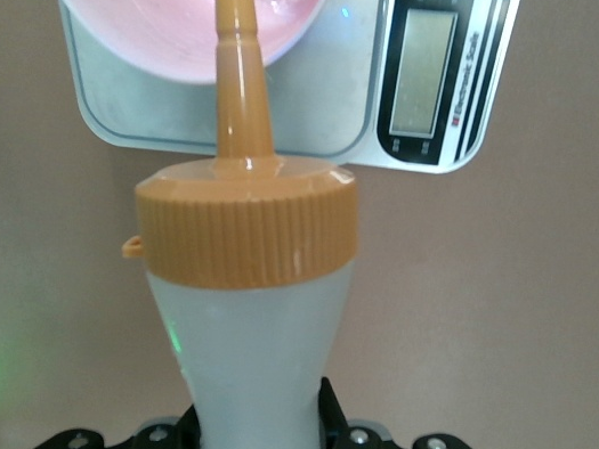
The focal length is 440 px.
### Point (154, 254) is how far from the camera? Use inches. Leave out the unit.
3.5

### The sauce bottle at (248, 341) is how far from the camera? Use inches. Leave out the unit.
3.6

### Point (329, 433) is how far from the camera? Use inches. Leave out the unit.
4.9

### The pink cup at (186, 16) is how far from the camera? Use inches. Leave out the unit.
6.8

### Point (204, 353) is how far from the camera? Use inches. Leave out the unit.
3.7

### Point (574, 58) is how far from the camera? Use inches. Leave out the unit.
8.3

